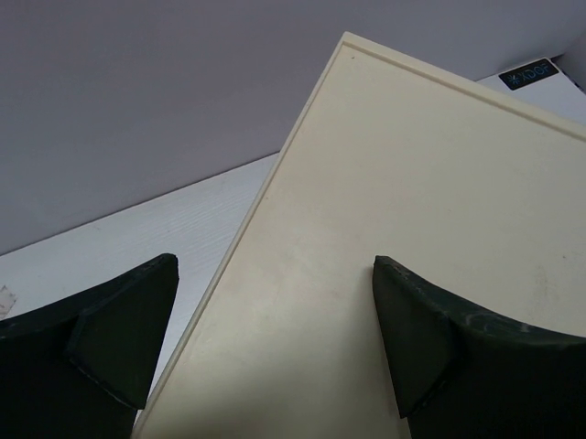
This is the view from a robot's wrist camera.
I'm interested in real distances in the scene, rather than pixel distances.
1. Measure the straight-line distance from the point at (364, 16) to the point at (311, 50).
5.6 cm
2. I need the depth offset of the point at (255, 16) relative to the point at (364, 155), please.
10.6 cm
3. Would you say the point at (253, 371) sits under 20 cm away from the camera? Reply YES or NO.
YES
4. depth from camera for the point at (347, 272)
14.6 cm
